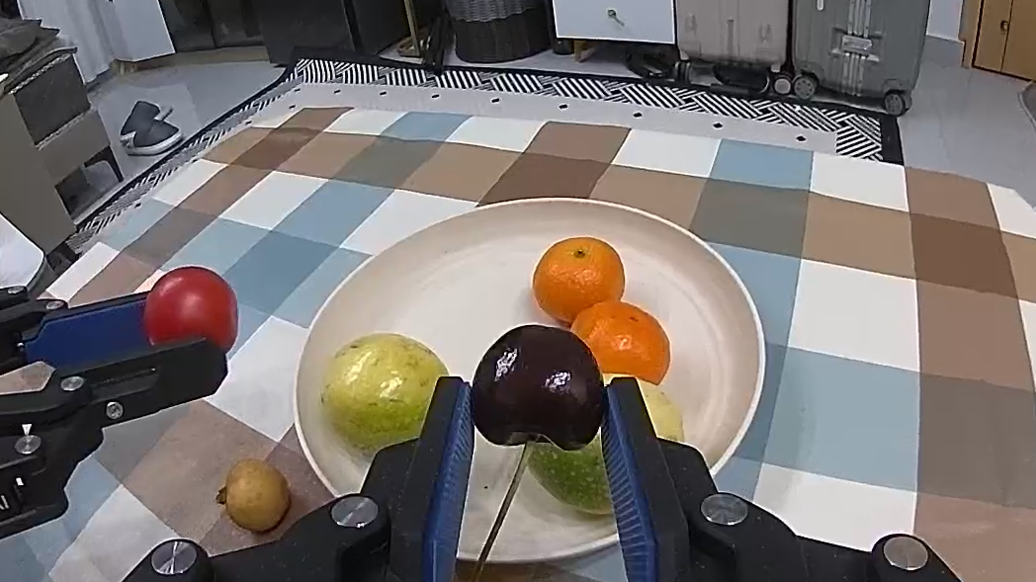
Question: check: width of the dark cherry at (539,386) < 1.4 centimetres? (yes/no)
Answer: no

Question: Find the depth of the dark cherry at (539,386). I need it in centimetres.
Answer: 11 centimetres

